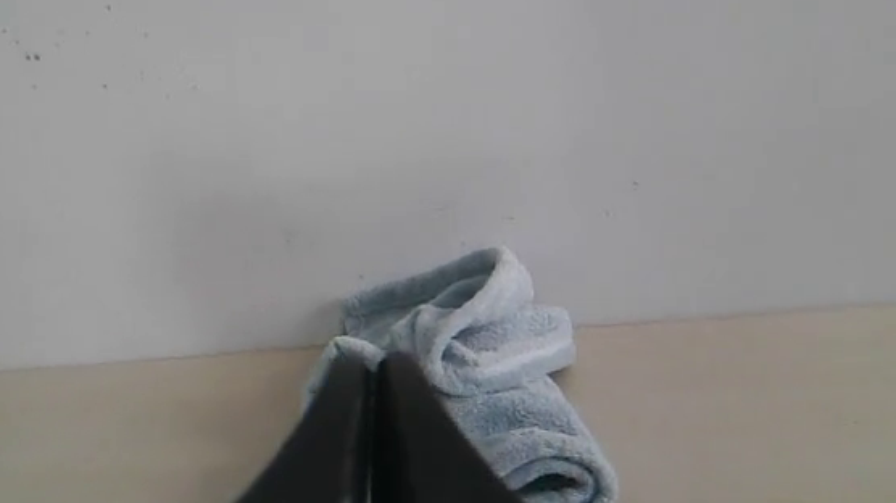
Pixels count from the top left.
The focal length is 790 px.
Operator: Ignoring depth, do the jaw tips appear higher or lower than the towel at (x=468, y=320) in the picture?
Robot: lower
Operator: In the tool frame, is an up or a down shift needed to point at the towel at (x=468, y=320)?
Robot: down
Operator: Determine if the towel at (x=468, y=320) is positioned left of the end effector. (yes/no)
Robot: no
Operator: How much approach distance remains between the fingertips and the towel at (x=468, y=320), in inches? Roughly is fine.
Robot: approximately 15 in
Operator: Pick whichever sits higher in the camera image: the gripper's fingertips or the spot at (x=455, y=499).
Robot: the gripper's fingertips
